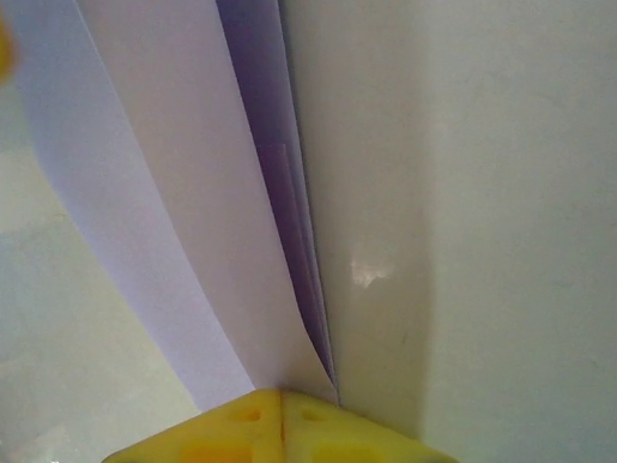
Input: What's the camera's distance to the surface at x=467, y=320?
Options: 63 mm | 31 mm
Output: 63 mm
Input: Length of the straight line joining the surface at x=250, y=324 and the surface at x=253, y=40?
Options: 49 mm | 102 mm
Output: 49 mm
Input: distance from camera to the surface at x=385, y=263?
Options: 144 mm | 303 mm | 68 mm
Output: 68 mm
Input: Tell me how far into the scene the surface at x=253, y=40 sits, measured from the camera.
Options: 145 mm | 33 mm | 69 mm
Output: 69 mm
Input: Tell me how far into the scene the surface at x=225, y=265 sits, measured from the camera.
Options: 87 mm | 46 mm
Output: 87 mm
Input: Can you measure the surface at x=314, y=353 to the surface at x=225, y=265, in mm?
Output: 23 mm
Input: How far off is the surface at x=314, y=353 from whoever took this picture?
Options: 286 mm | 79 mm | 151 mm | 544 mm
Output: 79 mm
Input: What depth does the camera see the surface at x=442, y=359 at?
Options: 142 mm | 67 mm
Output: 67 mm
